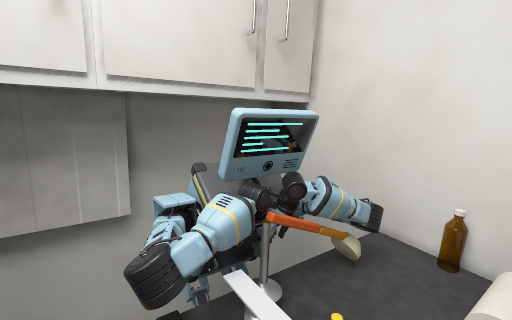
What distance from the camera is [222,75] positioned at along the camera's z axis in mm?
1118

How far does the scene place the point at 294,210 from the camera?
0.813 meters

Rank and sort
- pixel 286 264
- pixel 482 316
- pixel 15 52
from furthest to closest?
pixel 286 264 → pixel 15 52 → pixel 482 316

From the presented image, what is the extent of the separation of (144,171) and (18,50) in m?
0.703

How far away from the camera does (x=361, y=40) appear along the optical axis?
1.182 m

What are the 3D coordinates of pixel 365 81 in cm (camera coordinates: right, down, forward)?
(49.4, -35.4, 118.2)

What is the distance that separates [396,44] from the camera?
1060 millimetres

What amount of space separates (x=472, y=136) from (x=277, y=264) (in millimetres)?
1372

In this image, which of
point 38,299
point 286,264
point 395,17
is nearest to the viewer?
point 395,17

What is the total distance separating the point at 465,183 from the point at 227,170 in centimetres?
82.6

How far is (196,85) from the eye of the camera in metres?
1.074

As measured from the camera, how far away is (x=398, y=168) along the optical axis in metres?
1.093

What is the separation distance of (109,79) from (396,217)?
123.6cm

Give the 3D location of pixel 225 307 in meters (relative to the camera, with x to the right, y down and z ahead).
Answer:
(-0.082, 0.396, 0.704)

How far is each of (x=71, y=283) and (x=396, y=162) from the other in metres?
1.578

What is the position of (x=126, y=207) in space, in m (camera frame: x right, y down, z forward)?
(-0.613, 0.225, 1.241)

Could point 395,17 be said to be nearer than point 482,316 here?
No

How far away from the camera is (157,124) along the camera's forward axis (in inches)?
52.14

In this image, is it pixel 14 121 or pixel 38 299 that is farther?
pixel 38 299

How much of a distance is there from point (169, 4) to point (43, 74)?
0.473 metres

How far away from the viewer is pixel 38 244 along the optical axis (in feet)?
3.732

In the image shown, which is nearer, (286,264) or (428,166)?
(428,166)

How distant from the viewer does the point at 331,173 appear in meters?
1.380
